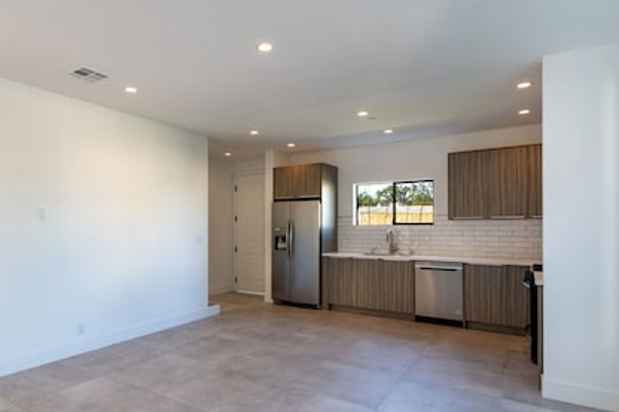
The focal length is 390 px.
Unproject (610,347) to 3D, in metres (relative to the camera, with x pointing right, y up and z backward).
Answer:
(2.28, -1.10, -3.30)

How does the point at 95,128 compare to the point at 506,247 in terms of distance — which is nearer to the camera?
the point at 95,128

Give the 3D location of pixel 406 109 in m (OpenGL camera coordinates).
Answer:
(1.12, 1.14, -4.92)

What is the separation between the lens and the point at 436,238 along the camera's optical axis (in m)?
6.48

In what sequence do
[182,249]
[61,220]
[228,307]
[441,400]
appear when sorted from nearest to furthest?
[441,400]
[61,220]
[182,249]
[228,307]

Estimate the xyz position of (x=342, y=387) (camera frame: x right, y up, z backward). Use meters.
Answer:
(0.27, -1.58, -3.37)

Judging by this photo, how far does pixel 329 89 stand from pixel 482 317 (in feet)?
12.1

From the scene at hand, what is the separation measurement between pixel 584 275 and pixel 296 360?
2.58 metres

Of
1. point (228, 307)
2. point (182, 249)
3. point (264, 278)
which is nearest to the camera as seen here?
point (182, 249)

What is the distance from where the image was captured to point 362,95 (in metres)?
4.34

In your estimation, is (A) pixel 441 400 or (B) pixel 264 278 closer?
(A) pixel 441 400

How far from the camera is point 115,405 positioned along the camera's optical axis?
2805mm

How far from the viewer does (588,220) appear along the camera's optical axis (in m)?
3.39

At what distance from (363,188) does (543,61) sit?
152 inches

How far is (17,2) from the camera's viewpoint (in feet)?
7.34

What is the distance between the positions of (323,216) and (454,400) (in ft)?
12.8

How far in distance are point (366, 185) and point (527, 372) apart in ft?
12.8

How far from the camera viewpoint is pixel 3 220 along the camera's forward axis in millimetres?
3341

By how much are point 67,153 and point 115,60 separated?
1440 mm

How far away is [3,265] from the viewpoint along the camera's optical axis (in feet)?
10.9

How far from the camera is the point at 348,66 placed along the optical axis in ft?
11.6

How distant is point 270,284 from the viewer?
23.3 ft

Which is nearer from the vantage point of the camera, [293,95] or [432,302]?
[293,95]
